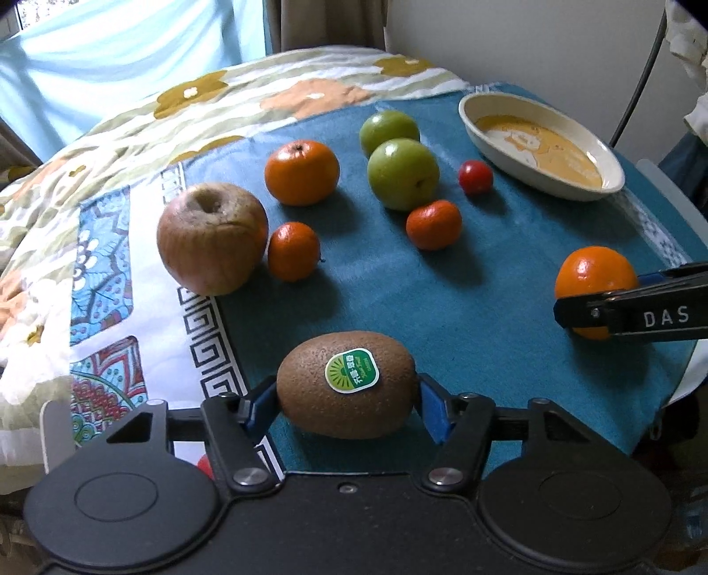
Could you tell me how far apart the spot at (146, 224) and the spot at (540, 146) really are? 41.9 cm
Is the spot at (352, 188) nearer the camera than the spot at (540, 146) is? (yes/no) yes
Report the depth difference of the spot at (236, 63) with respect to the spot at (146, 224). 90.5 cm
Q: distance between the spot at (352, 188) and the spot at (94, 118)? 148.0 cm
What's the range from the camera to the spot at (298, 61)? 89.2 cm
Say the depth of the spot at (223, 427). 8.2 cm
Please report the distance between the lens and the spot at (94, 118). 93.2 cm
Can you measure the spot at (236, 63) to the spot at (223, 427)? 164.7 cm
